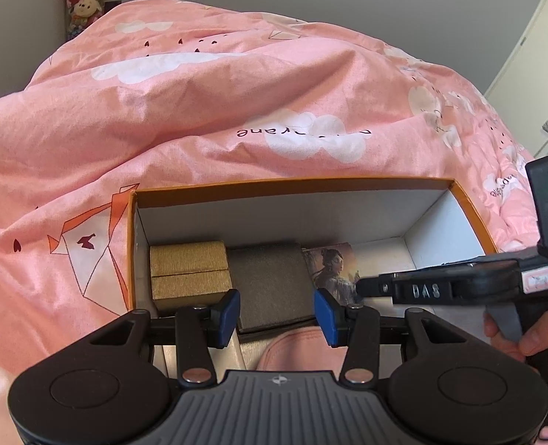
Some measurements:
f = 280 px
nearer to lens (the orange-rimmed box at pixel <293, 184> / the pink quilt at pixel <204, 105>) - The orange-rimmed box
nearer to lens (the dark grey box at pixel <271, 286> / the gold box at pixel <189, 274>) - The gold box
nearer to lens (the point at <159, 89> / the point at <250, 209>) - The point at <250, 209>
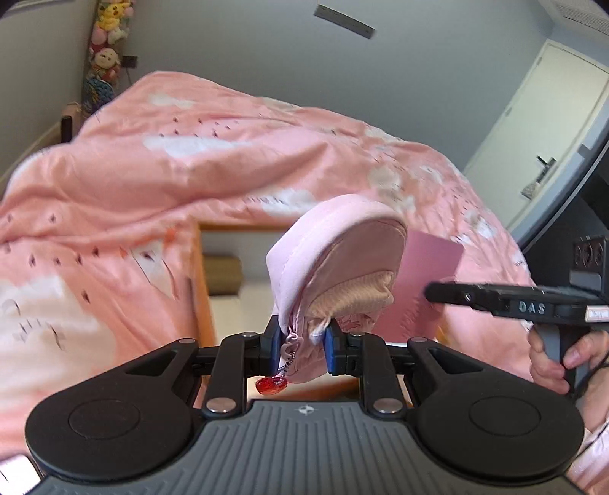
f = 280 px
nearer to lens (the pink patterned duvet at pixel <171, 171> / the point at <476, 203>) - The pink patterned duvet at pixel <171, 171>
nearer to lens (the light pink zip pouch at pixel <339, 263> / the small brown box at pixel <223, 274>) - The light pink zip pouch
nearer to lens (the point at <476, 303> / the point at <366, 236>) - The point at <366, 236>
